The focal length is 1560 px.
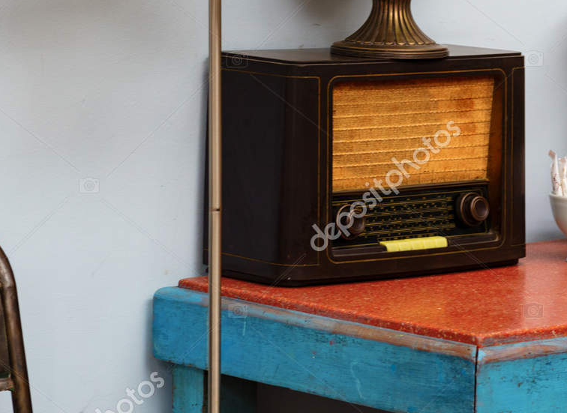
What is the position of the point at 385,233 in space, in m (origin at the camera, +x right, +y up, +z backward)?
(0.16, -0.04, -2.46)

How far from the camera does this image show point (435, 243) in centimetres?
248

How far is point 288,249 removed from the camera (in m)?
2.36

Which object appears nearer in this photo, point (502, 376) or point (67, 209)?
point (502, 376)

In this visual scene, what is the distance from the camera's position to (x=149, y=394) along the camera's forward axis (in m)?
2.54

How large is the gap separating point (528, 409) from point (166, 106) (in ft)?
2.68

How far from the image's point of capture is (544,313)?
2.16 meters

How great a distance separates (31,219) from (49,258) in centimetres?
7

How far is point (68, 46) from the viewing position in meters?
2.39

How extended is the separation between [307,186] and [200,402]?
0.40 m

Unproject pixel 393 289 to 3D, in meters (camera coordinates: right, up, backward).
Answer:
(0.17, -0.13, -2.36)

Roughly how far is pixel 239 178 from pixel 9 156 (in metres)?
0.35

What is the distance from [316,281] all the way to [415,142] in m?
0.29

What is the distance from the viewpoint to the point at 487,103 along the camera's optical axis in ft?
8.40

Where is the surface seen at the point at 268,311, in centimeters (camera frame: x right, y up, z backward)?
(-2, -16, -230)

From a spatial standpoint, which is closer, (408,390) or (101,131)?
(408,390)

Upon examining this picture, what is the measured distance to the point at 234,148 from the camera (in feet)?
8.02

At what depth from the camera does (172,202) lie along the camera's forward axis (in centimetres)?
253

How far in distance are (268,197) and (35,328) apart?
41 cm

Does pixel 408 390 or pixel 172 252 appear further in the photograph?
pixel 172 252

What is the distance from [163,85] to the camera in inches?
98.2
